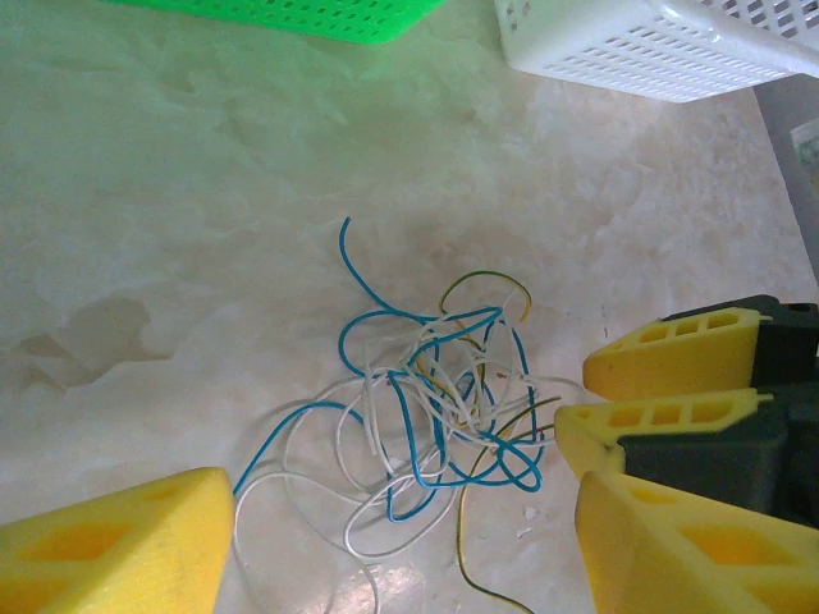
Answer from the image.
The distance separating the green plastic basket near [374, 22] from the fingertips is 211 mm.
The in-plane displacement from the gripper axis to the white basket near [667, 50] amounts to 140 mm right and 80 mm up.
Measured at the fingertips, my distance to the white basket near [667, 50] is 283 mm.
